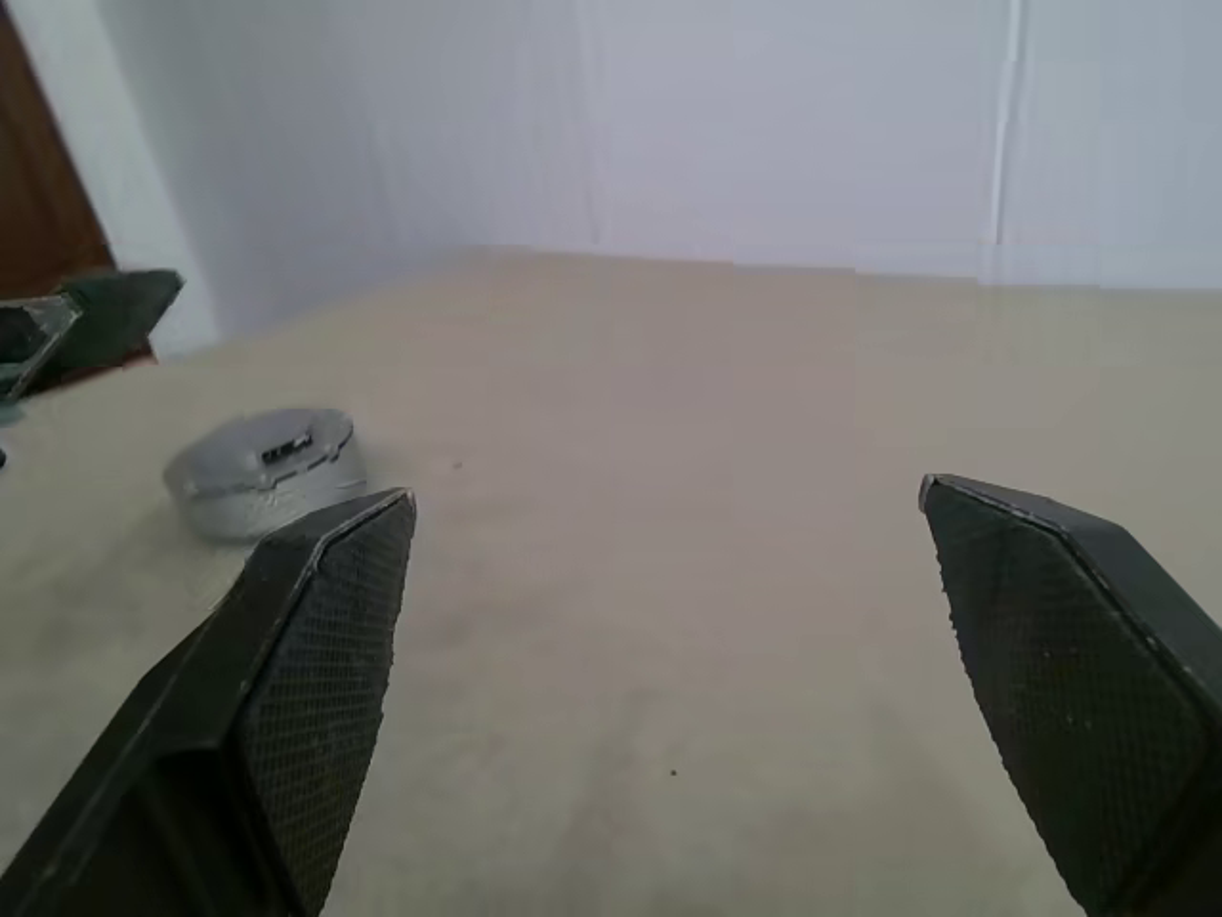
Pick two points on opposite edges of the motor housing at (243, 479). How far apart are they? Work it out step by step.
Real size ≈ 9.0 cm
Endpoints: (178, 508), (353, 432)
Size in pixels = sqrt((353 - 178)^2 + (508 - 432)^2) = 191 px
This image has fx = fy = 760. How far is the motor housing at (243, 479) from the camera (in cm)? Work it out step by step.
Distance from the camera = focal length * real size / size in pixels = 760 * 9.0 / 191 = 35.8 cm
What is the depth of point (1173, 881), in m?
0.060
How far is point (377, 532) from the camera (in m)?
0.089
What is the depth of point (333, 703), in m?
0.074
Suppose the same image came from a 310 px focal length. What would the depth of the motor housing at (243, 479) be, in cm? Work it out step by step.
Distance from the camera = focal length * real size / size in pixels = 310 * 9.0 / 191 = 14.6 cm
